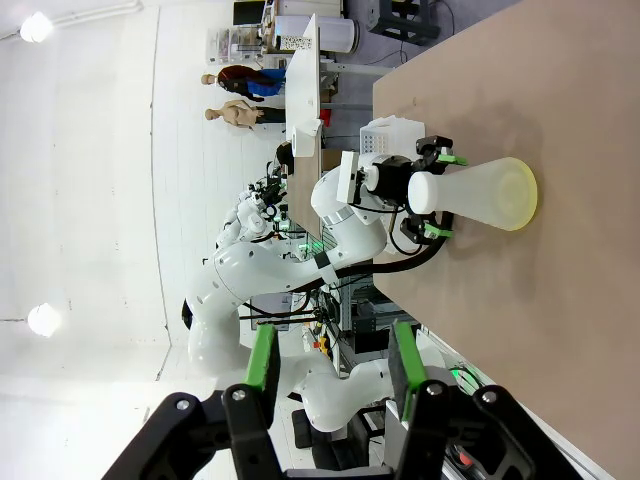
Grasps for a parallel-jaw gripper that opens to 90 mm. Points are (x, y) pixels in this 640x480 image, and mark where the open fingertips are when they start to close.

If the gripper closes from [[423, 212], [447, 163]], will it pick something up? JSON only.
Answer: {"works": true}

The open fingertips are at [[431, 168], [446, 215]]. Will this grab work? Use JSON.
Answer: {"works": true}

